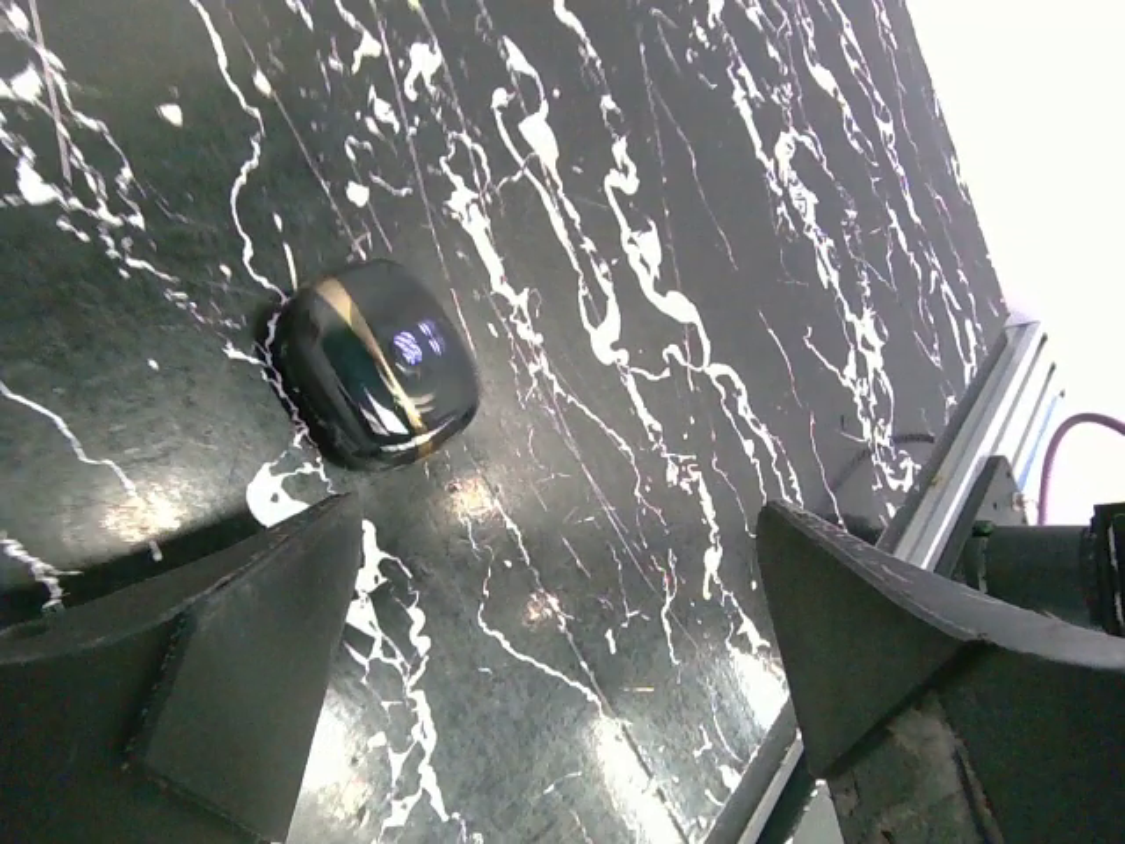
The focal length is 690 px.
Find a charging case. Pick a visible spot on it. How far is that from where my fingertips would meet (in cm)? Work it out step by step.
Where the fingertips would meet: pixel (556, 517), depth ≈ 14.9 cm
Charging case: pixel (373, 364), depth ≈ 16.7 cm
Ahead = object depth − fingertip depth = 16.7 − 14.9 = 1.8 cm
Right of the fingertips ≈ -4.5 cm
Down from the fingertips ≈ -3.5 cm
Straight-line distance = √(ahead² + right² + down²) = √(1.8² + (-4.5)² + (-3.5)²) = 6.0 cm
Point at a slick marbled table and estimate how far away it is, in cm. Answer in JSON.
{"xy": [704, 264], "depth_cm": 30.1}
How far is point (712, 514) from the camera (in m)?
0.283
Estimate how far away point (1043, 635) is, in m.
0.078
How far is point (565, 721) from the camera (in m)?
0.221
